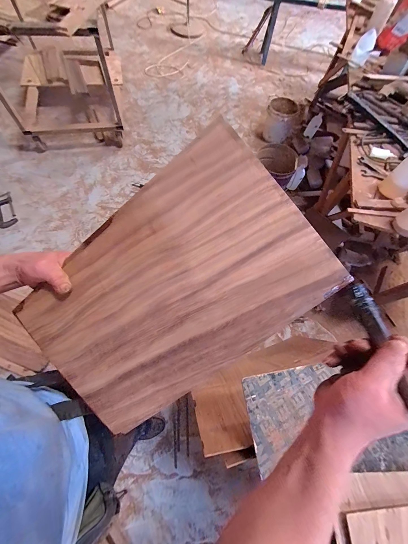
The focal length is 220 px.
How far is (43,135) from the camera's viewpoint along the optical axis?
1.524m

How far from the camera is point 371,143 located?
99.3cm

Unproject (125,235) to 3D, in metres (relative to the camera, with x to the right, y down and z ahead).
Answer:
(-0.122, -0.057, 0.342)

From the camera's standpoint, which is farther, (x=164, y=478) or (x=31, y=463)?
(x=164, y=478)

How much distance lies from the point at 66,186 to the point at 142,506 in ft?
6.154

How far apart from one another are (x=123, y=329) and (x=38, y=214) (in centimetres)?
149.8

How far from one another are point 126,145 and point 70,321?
1.909 m

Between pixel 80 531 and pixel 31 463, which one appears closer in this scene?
pixel 31 463

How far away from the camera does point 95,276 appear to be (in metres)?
0.352

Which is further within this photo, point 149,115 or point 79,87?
point 149,115

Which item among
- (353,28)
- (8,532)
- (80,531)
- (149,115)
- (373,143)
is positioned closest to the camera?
(8,532)

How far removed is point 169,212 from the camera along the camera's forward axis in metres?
0.329

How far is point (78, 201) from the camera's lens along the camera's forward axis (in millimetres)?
1522

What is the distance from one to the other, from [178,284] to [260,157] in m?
1.588

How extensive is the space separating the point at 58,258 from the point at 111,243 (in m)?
0.102

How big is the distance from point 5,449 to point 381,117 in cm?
160.6

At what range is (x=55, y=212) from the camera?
1.452 meters

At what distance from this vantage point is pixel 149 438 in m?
1.063

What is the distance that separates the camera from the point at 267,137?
2060 mm

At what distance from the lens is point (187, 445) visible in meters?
1.035

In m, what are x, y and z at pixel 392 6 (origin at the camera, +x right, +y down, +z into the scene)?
(1.094, -1.539, 1.275)

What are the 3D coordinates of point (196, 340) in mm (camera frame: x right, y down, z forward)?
(-11, 106, 342)

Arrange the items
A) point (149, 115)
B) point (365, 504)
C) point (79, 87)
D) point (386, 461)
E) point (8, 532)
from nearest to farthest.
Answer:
point (8, 532) → point (365, 504) → point (386, 461) → point (79, 87) → point (149, 115)
